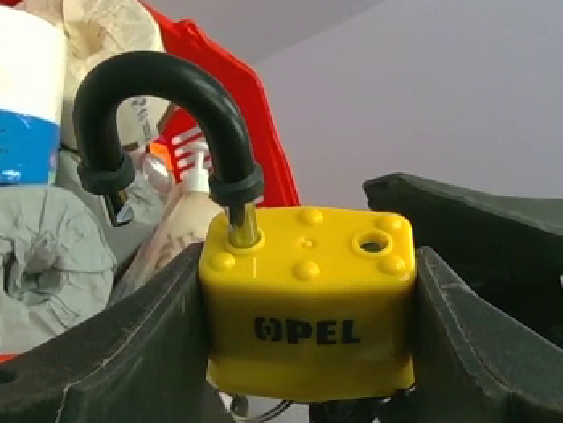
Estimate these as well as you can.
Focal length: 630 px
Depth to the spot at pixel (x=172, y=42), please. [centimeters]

Depth: 62.2 centimeters.

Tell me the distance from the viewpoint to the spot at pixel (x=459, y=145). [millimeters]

Its depth is about 885 millimeters.

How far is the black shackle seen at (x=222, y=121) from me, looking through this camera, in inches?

Estimated at 4.4 inches.

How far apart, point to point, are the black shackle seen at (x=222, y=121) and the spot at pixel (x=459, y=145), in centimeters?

They're about 82.1 centimeters apart.

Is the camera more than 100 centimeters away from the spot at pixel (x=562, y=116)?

no

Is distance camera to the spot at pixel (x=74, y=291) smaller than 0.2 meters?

no

